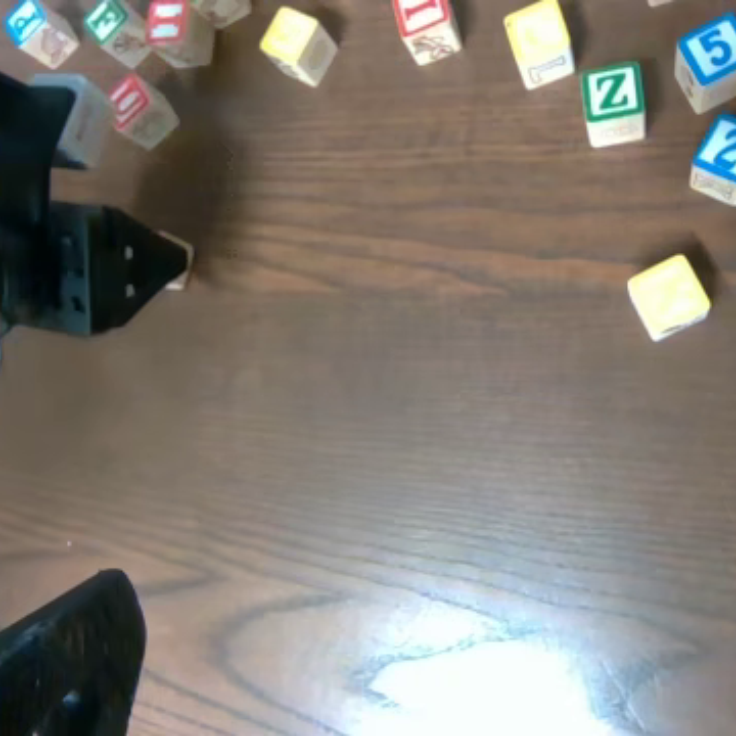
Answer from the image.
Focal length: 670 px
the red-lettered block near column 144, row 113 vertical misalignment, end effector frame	up by 4.2 cm
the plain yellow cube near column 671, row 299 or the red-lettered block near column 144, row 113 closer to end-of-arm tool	the plain yellow cube
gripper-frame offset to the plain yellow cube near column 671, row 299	right by 10.4 cm, then down by 3.4 cm, then forward by 23.6 cm
